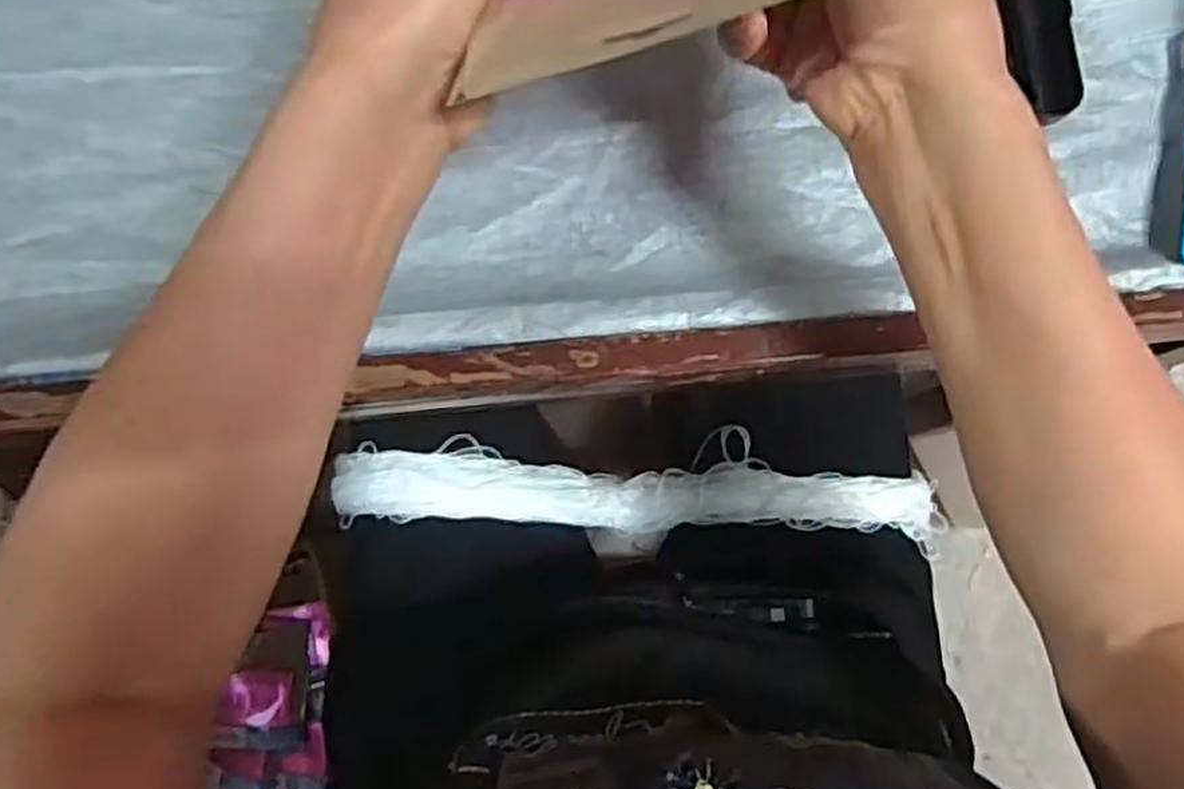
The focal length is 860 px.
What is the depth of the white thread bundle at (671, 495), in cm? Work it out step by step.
Endpoints: (332, 479), (940, 515)
Real size ≈ 42.0 cm
Size in pixels = √((940 - 332)² + (515 - 479)²) = 609 px
Distance = focal length × real size / size in pixels = 860 × 42.0 / 609 = 59.3 cm
